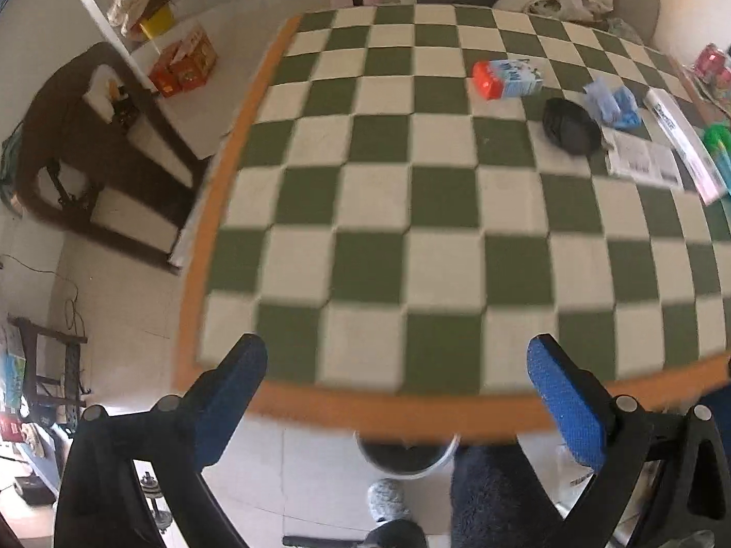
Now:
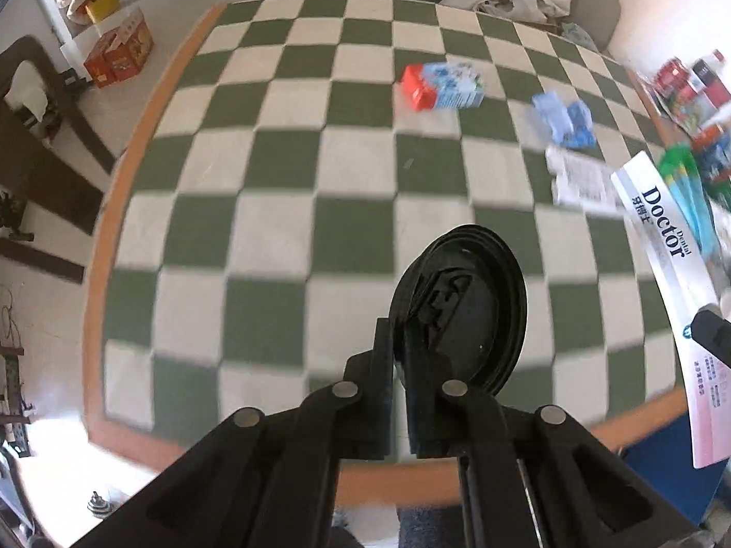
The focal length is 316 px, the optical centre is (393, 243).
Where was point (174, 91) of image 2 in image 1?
[268, 86]
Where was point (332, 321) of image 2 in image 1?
[427, 265]
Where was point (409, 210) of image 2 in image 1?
[488, 178]
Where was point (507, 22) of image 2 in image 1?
[556, 22]
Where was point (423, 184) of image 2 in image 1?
[498, 158]
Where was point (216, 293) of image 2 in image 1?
[323, 245]
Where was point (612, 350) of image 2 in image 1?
[666, 305]
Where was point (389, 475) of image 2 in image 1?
[471, 407]
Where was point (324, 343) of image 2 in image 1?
[421, 283]
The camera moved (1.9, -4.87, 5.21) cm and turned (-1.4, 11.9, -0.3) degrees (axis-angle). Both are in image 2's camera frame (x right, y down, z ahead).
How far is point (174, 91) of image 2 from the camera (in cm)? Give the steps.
In image 1: (268, 86)
Lens distortion: too large to triangulate
Estimated depth: about 30.0 cm
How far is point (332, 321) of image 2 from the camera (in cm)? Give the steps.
In image 1: (427, 265)
Lens distortion: small
With the camera's turn undone = (427, 265) rotated by (1.4, -11.9, 0.3) degrees = (361, 257)
Shift in y = 257 - 321 = -64 px
Pixels from centre = 257 - 243 = 14 px
Depth = (focal length * move down - pixels from centre * move ahead) / shift = (316 * (-4.87) - 14 * 5.21) / (-64) = (-1538.92 - 72.94) / (-64) = -1611.86 / (-64) = 25.2 cm
